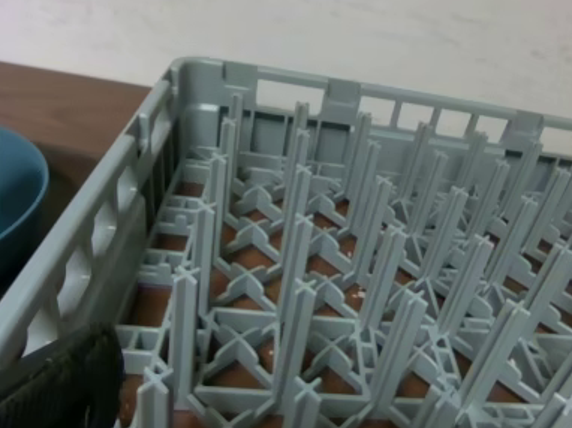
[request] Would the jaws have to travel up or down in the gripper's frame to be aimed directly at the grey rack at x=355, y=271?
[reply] down
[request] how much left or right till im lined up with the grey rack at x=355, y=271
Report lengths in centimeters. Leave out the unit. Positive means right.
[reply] 0.3
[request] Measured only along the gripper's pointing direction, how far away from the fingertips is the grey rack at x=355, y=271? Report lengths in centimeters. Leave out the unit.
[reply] 22.2
